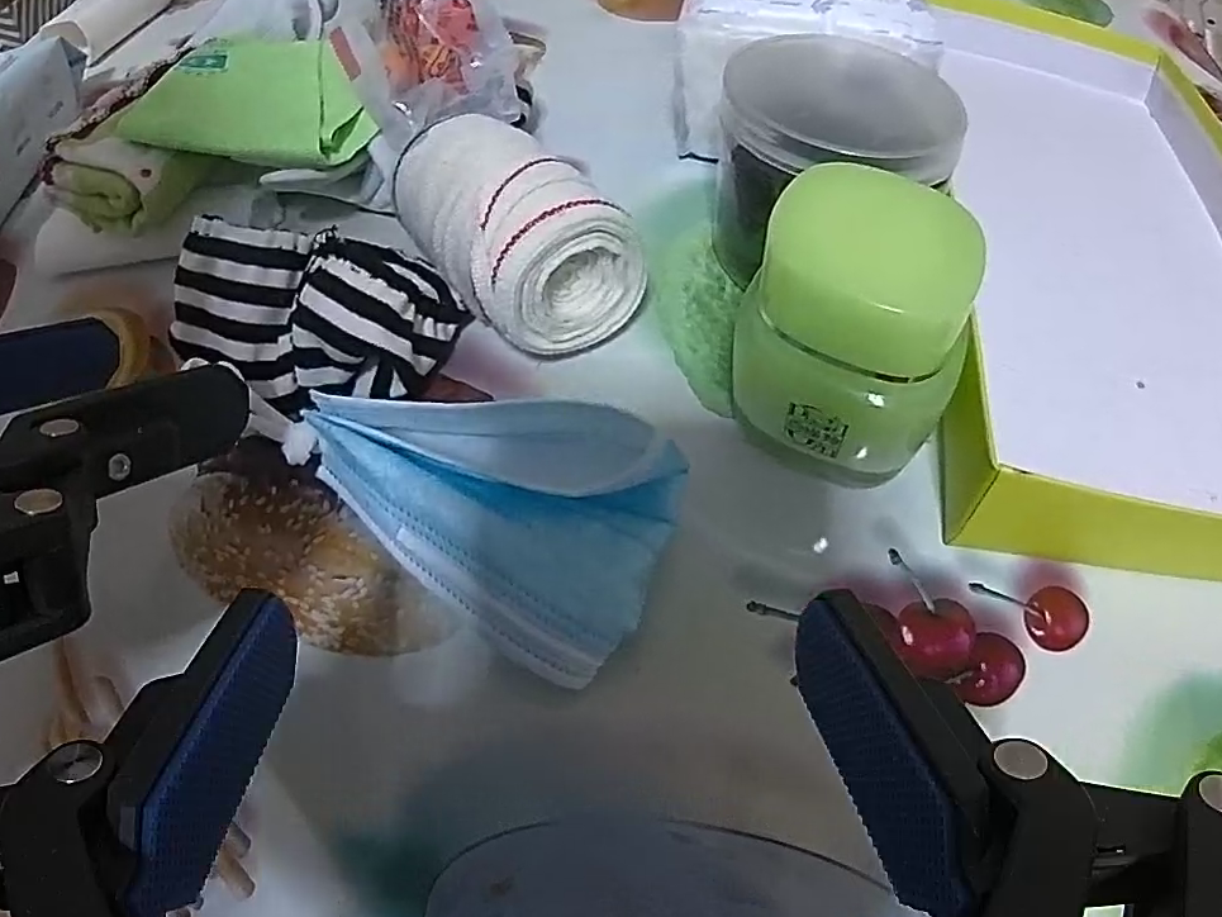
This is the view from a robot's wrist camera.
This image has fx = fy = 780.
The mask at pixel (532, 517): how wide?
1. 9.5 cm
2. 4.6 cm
2.
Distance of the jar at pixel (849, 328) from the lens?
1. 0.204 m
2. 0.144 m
2.
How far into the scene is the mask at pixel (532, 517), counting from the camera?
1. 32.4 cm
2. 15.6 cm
2.
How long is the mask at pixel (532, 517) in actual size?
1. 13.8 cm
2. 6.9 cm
2.
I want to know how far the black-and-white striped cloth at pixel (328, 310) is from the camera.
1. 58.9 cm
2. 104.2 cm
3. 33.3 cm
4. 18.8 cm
4.
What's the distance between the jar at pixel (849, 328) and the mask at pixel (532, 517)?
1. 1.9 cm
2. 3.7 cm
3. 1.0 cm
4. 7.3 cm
4.
